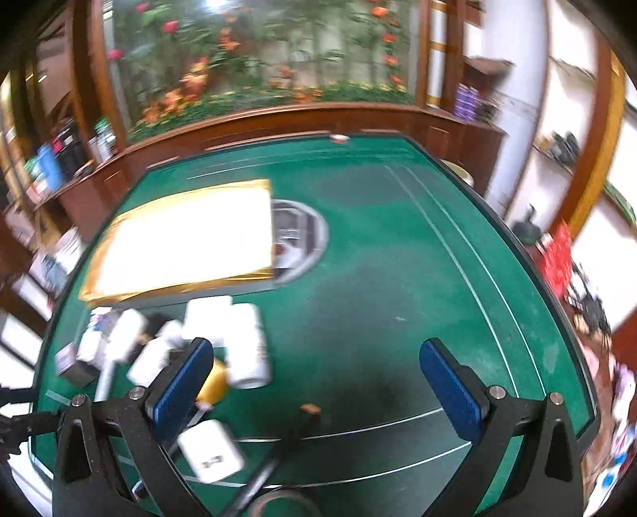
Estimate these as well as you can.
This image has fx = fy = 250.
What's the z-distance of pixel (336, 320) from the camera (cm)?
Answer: 24.8 centimeters
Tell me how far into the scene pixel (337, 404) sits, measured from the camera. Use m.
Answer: 0.189 meters
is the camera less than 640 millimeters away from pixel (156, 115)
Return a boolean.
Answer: false
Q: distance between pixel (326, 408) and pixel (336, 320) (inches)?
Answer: 3.6 inches
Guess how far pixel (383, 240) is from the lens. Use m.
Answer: 0.328 meters
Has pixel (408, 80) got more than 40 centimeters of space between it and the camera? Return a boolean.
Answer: true
